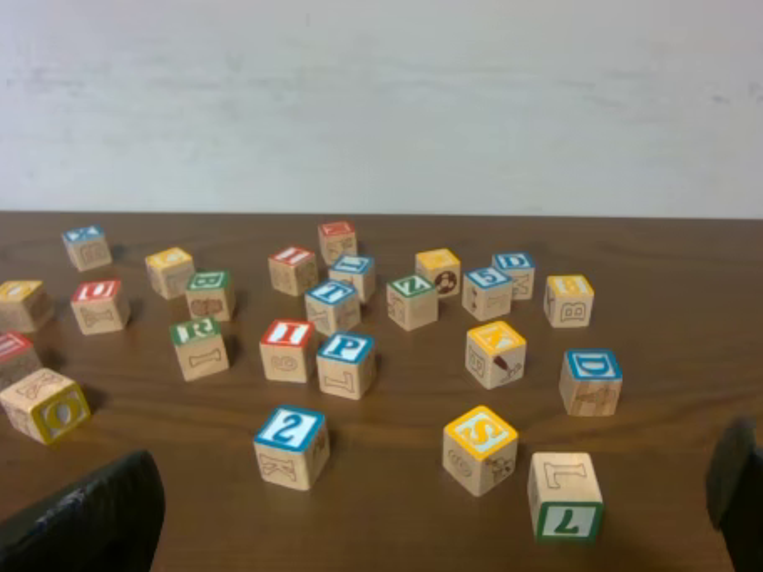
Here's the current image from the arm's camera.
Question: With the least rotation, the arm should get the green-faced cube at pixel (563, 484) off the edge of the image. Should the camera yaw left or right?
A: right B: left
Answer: B

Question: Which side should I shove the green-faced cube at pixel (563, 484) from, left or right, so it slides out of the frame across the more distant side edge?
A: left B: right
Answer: B

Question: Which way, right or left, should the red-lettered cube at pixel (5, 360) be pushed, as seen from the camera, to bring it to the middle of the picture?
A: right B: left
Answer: A

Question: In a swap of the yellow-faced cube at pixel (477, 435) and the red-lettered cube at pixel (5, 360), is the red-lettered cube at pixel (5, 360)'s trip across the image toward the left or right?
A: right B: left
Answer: A

